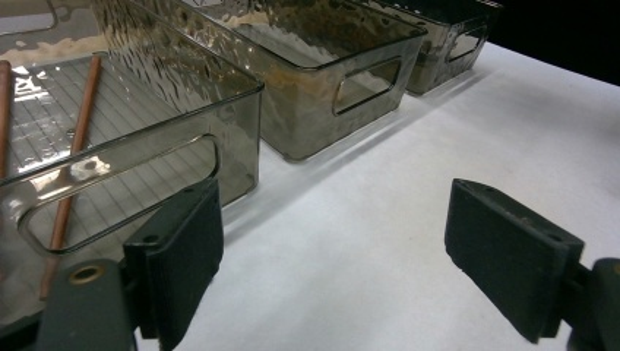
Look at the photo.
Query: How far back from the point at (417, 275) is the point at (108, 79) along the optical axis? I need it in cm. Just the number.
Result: 11
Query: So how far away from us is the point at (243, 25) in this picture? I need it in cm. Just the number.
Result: 43
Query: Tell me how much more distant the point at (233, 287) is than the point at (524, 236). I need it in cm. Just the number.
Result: 10
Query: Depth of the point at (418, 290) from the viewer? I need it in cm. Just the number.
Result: 18
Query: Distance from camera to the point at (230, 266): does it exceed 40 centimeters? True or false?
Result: False.
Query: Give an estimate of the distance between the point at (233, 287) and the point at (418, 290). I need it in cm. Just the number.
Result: 10
